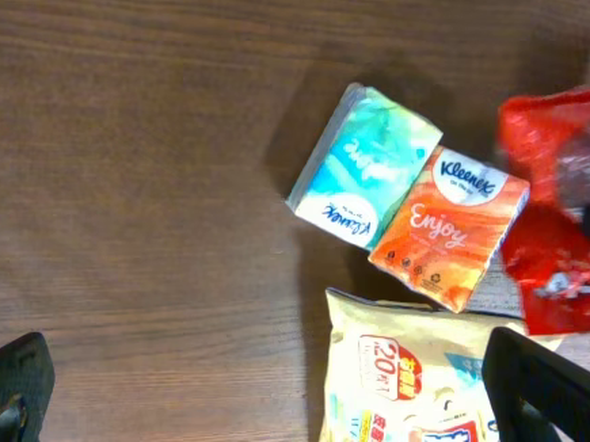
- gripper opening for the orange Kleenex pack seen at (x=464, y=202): 49 millimeters
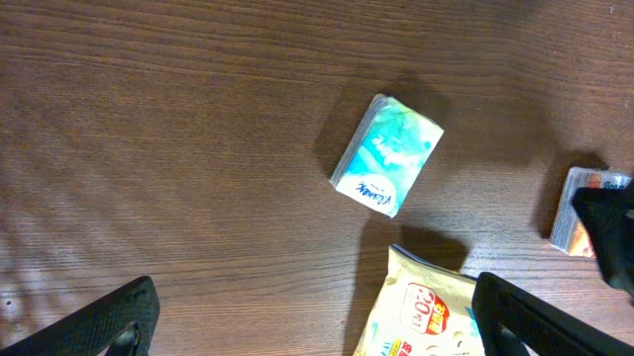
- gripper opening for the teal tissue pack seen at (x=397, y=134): 54 millimeters
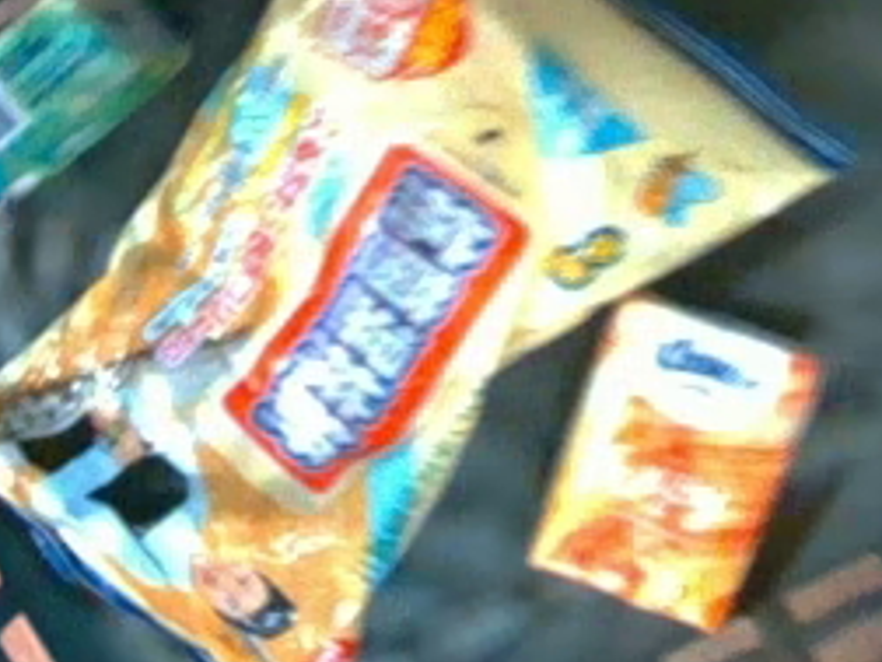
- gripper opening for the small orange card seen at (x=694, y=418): 51 millimeters
